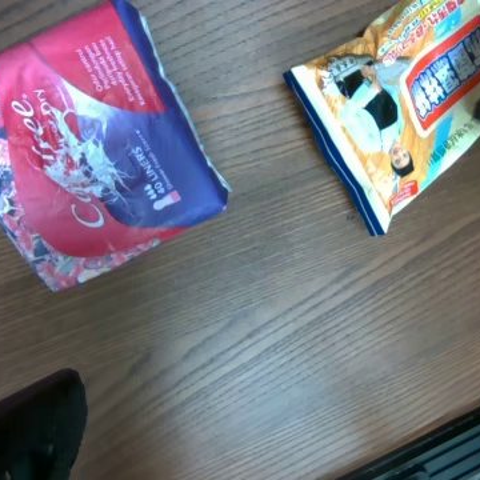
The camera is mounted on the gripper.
**left/right + up/down from the gripper axis to the packet seen at [60, 126]
[a] left: 130 millimeters and up: 26 millimeters [b] right: 130 millimeters and up: 26 millimeters [c] right: 130 millimeters and down: 26 millimeters [d] left: 130 millimeters and down: 26 millimeters**
[a] left: 130 millimeters and up: 26 millimeters

**What is the depth gap between the gripper fingertips and the packet seen at [60, 126], along the approach direction only?
[a] 84 millimeters [b] 163 millimeters [c] 44 millimeters**
[b] 163 millimeters

